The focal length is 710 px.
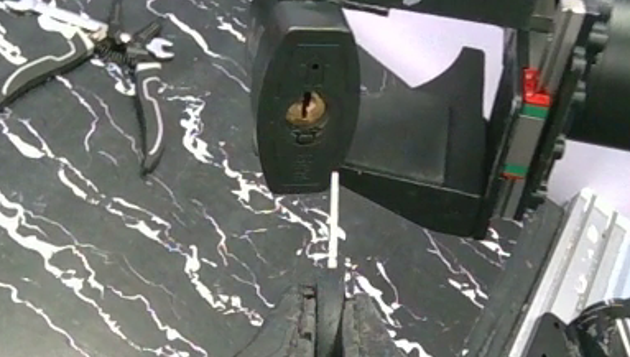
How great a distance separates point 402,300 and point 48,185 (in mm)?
274

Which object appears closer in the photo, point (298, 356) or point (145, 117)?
point (298, 356)

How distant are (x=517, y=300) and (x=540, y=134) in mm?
420

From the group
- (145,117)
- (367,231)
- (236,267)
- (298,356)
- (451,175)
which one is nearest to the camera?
(298,356)

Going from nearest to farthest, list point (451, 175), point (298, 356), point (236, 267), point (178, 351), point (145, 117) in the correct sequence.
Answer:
point (298, 356), point (451, 175), point (178, 351), point (236, 267), point (145, 117)

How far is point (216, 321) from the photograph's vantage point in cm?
47.8

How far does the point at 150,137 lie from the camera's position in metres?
0.54

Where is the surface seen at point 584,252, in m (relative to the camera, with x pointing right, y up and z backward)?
(0.266, -0.073, -0.688)

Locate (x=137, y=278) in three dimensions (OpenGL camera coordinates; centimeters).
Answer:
(-11.8, -6.7, -47.3)

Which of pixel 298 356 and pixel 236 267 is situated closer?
pixel 298 356

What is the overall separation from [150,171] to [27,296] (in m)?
0.13

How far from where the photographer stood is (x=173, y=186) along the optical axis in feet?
1.74

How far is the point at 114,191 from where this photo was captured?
0.51m

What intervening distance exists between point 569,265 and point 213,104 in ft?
1.20

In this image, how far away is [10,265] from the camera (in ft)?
1.45

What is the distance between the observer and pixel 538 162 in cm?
22.8

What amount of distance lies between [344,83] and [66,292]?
31.0 cm

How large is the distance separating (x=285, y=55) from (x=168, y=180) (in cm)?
35.6

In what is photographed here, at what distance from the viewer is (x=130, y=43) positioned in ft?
1.93

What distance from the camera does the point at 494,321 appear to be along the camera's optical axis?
586mm

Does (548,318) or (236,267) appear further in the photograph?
(548,318)

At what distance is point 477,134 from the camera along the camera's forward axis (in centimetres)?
26.1

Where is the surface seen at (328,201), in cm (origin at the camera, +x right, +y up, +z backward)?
(1.1, -2.0, -58.6)
